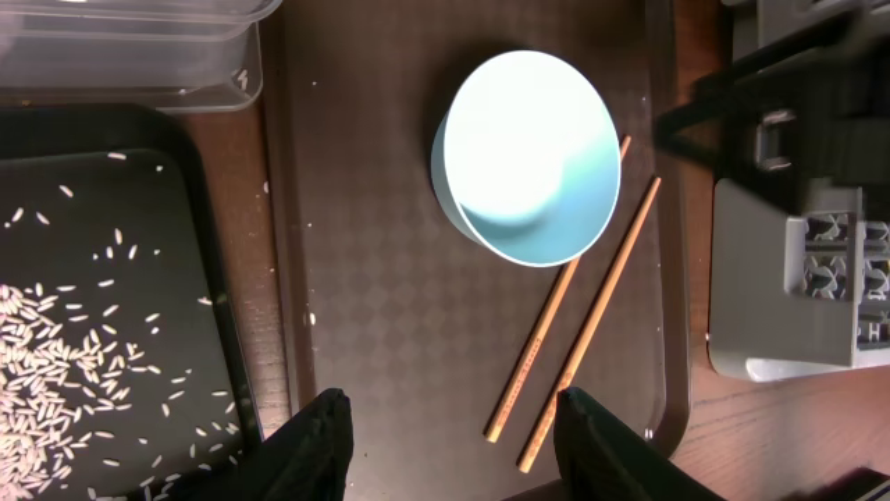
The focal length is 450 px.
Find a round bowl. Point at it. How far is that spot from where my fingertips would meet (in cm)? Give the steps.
Where the fingertips would meet: at (444, 410), depth: about 9.5 cm
Round bowl: at (526, 157), depth: about 30.0 cm
Forward = object depth - fingertip depth = 30.0 - 9.5 = 20.5 cm
Right of the fingertips: about 5.2 cm
Down from the fingertips: about -9.5 cm
Straight-line distance = sqrt(forward^2 + right^2 + down^2) = sqrt(20.5^2 + 5.2^2 + (-9.5)^2) = 23.2 cm
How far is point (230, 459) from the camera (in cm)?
22.6
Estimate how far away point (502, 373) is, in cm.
29.7
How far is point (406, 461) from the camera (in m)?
0.269
